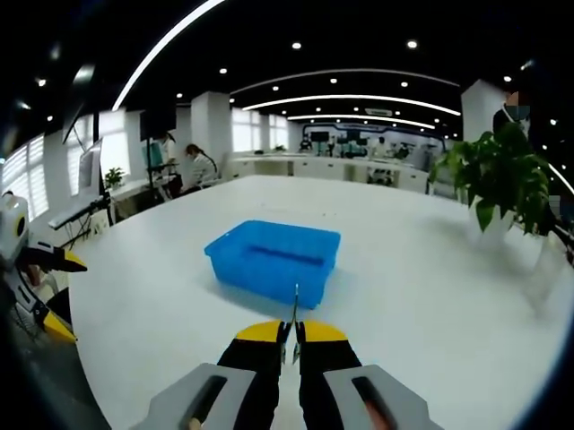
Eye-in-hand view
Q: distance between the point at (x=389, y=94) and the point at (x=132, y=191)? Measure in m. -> Roughly 5.24 meters.
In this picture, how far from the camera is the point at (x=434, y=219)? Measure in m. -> Roughly 0.48 meters.
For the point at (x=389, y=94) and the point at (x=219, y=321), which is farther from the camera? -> The point at (x=389, y=94).
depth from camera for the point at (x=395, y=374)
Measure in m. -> Roughly 0.12 meters.
